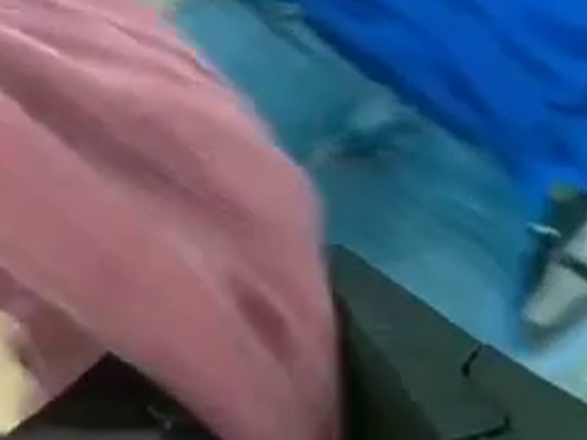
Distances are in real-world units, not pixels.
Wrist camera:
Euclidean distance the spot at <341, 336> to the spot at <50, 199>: 3.4 cm
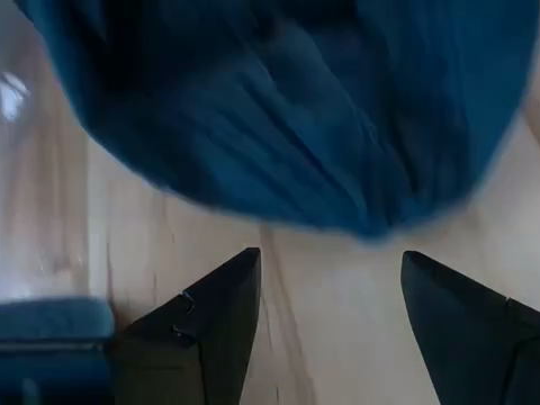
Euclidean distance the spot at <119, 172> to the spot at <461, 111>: 17.4 cm
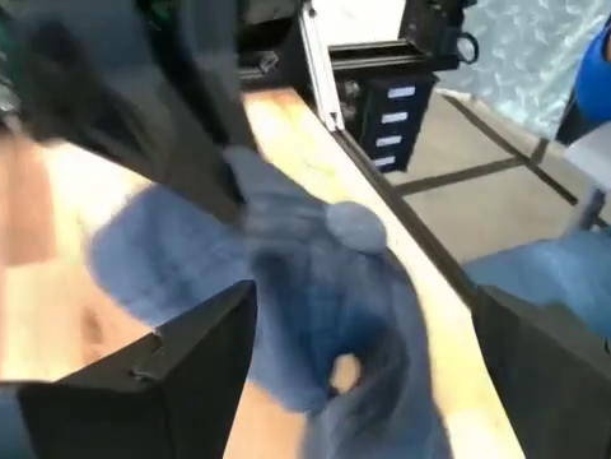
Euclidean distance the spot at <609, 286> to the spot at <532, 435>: 61.9 cm
